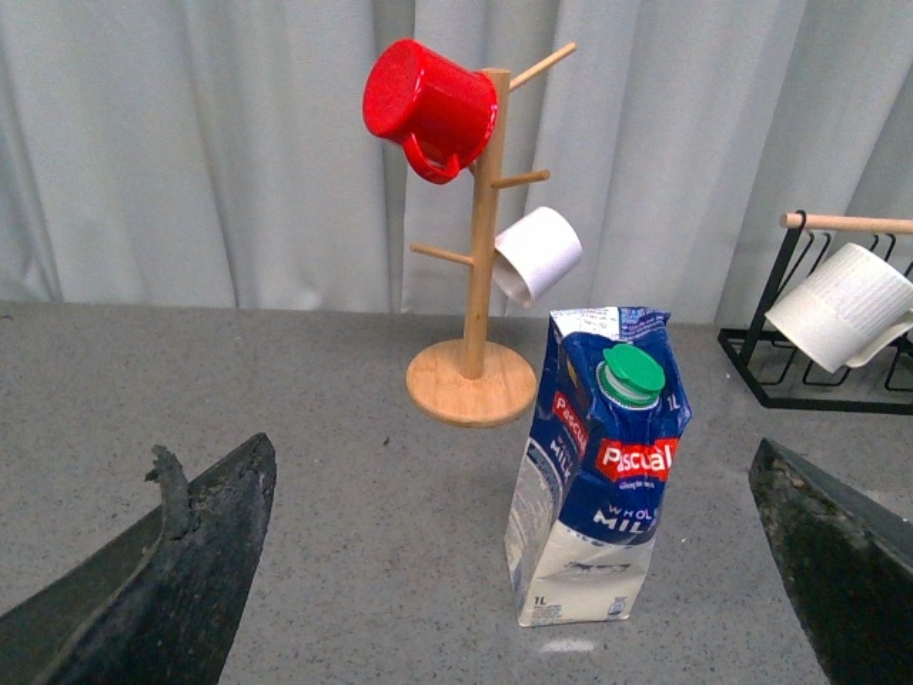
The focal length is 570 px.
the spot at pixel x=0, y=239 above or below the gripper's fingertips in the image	above
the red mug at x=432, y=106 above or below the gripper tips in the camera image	above
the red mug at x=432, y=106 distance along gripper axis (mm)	324
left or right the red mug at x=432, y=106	left
